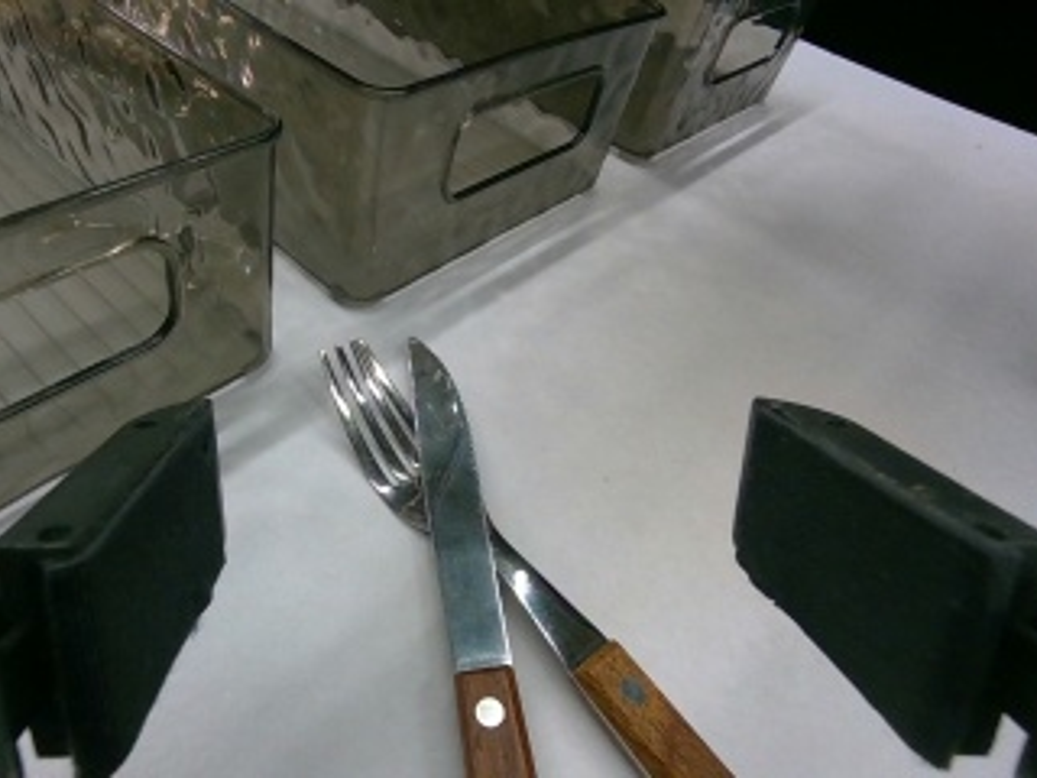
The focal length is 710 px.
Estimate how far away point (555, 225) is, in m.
0.291
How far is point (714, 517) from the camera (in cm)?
20.2
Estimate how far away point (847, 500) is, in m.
0.077
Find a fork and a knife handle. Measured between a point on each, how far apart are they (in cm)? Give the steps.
Fork: pixel (678, 743), depth ≈ 14.5 cm
Knife handle: pixel (484, 692), depth ≈ 14.8 cm
Offset in the image plane ≈ 4.1 cm
Depth offset = 14.8 - 14.5 = 0.3 cm
Straight-line distance = √(offset in the image plane² + depth offset²) = √(4.1² + 0.3²) = 4.1 cm
